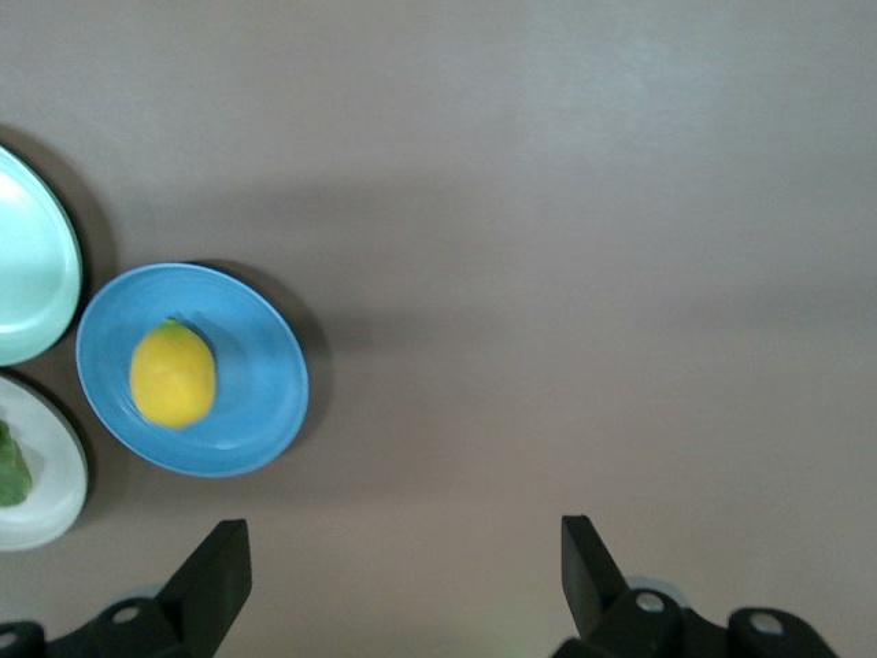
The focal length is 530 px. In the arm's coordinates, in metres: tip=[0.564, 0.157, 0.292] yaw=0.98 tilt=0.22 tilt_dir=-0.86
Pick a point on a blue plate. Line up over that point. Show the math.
Blue plate: at (262, 391)
Going straight down, the gripper lands at: (445, 288)
Gap right in the image ~ -0.163 m
Gap up in the image ~ -0.091 m
Image right, in the arm's axes = (cos(yaw), sin(yaw)) = (cos(0.98), sin(0.98)) = (0.557, 0.830)
Image up, in the arm's axes = (-sin(yaw), cos(yaw)) = (-0.830, 0.557)
Move = gap right * image right + gap up * image up = -0.163 * (0.557, 0.830) + (-0.091) * (-0.830, 0.557) = (-0.015, -0.186) m
New position = tip + move = (0.564, 0.157) + (-0.015, -0.186) = (0.549, -0.029) m
Length of the move = sqrt((-0.015)**2 + (-0.186)**2) = 0.187 m
Already lined up (within 0.02 m)? 0.187 >= 0.02, so no
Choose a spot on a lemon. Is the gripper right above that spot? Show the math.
Lemon: at (171, 374)
Going straight down, the gripper lands at: (445, 288)
Gap right in the image ~ -0.211 m
Gap up in the image ~ -0.054 m
Image right, in the arm's axes = (cos(yaw), sin(yaw)) = (cos(0.98), sin(0.98)) = (0.557, 0.830)
Image up, in the arm's axes = (-sin(yaw), cos(yaw)) = (-0.830, 0.557)
Move = gap right * image right + gap up * image up = -0.211 * (0.557, 0.830) + (-0.054) * (-0.830, 0.557) = (-0.073, -0.205) m
New position = tip + move = (0.564, 0.157) + (-0.073, -0.205) = (0.491, -0.048) m
Length of the move = sqrt((-0.073)**2 + (-0.205)**2) = 0.218 m
Lined up (within 0.02 m)? 0.218 >= 0.02, so no
